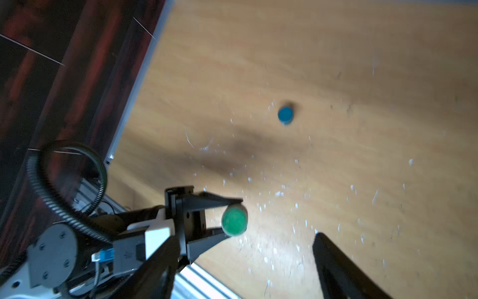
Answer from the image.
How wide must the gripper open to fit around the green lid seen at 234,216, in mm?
I'd put it at 32 mm.

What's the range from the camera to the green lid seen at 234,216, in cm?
Estimated at 20.5 cm.

